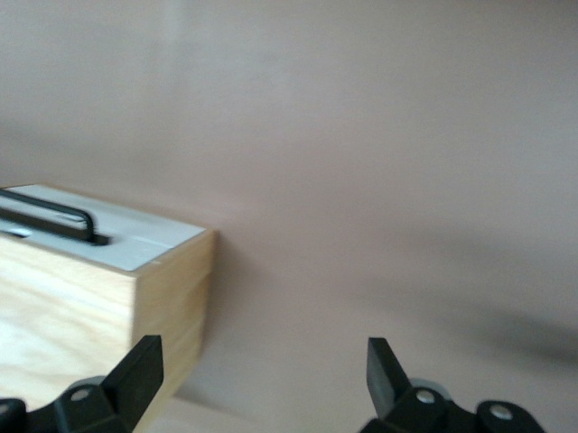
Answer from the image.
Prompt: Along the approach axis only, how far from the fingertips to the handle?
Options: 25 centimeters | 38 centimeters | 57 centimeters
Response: 25 centimeters

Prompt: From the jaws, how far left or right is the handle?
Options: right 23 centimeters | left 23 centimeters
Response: left 23 centimeters

